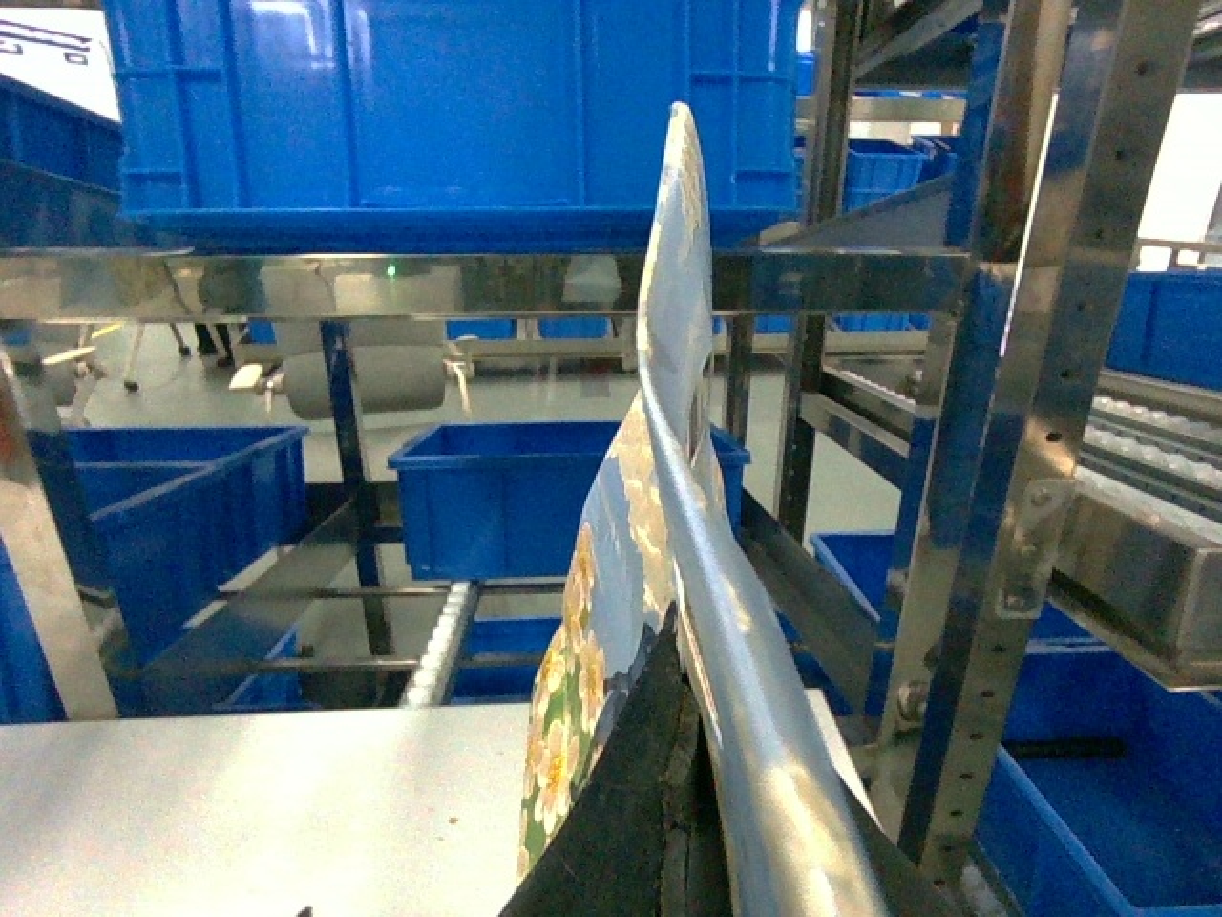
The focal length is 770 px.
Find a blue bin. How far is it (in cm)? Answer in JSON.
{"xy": [346, 125], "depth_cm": 43.7}
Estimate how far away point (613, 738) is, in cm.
7.4
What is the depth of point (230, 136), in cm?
43.3
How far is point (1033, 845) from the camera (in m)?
0.830
